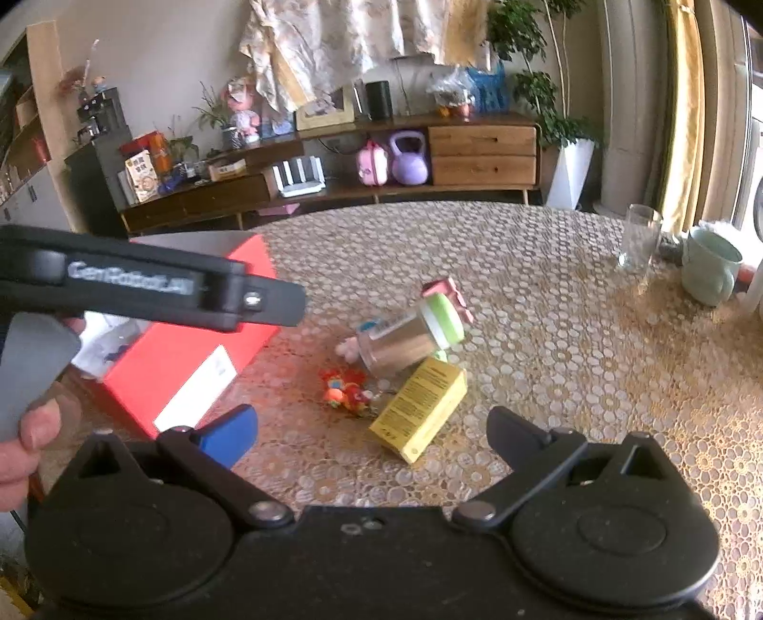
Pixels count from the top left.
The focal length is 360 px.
The red box at <176, 371> is at a depth of 0.262 m.
The yellow box at <409, 422> is at a depth of 0.231 m.
The green lid at <448, 321> is at a depth of 0.266 m.
Taking its longest dimension, the yellow box at <409, 422> measures about 0.073 m.
